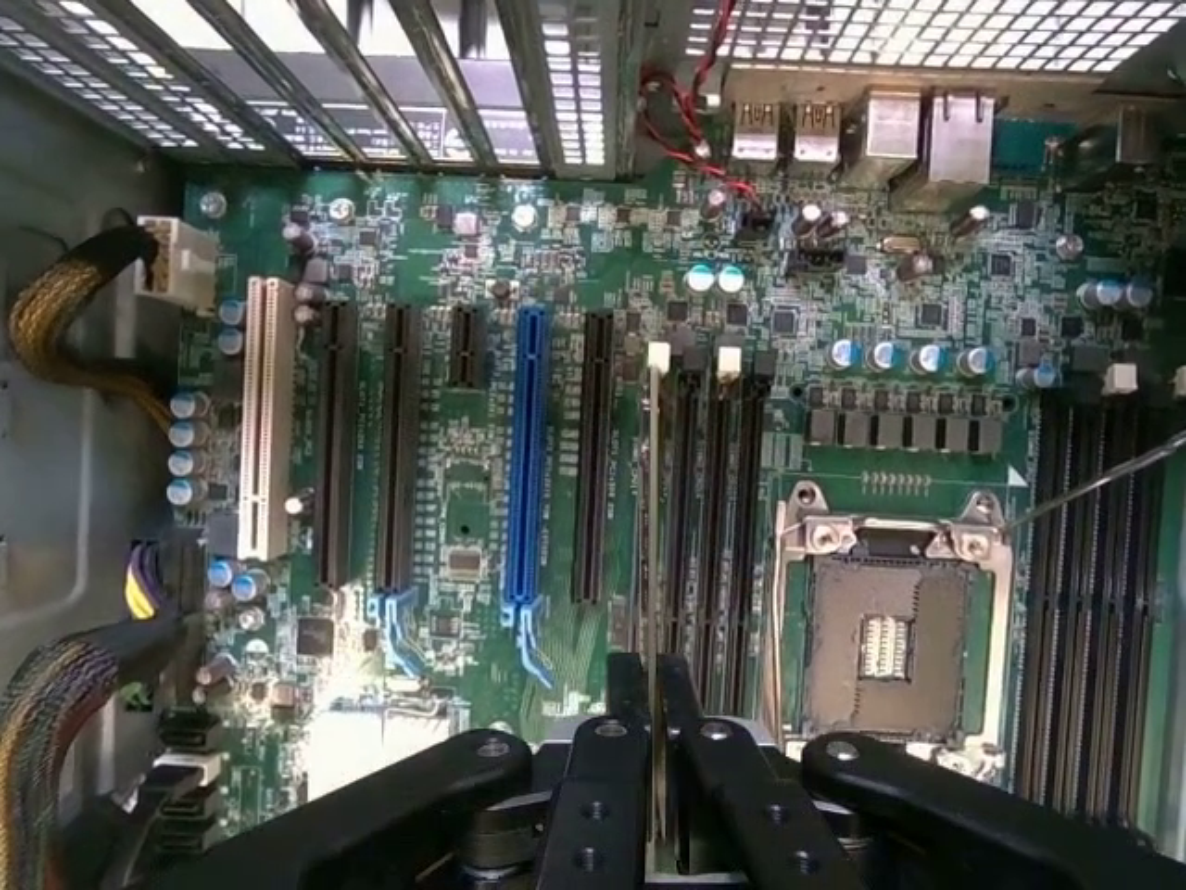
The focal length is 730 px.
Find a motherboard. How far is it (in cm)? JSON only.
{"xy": [508, 431], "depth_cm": 23.2}
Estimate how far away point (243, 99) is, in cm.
18.6
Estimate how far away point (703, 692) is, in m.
0.23
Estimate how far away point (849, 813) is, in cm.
9.5
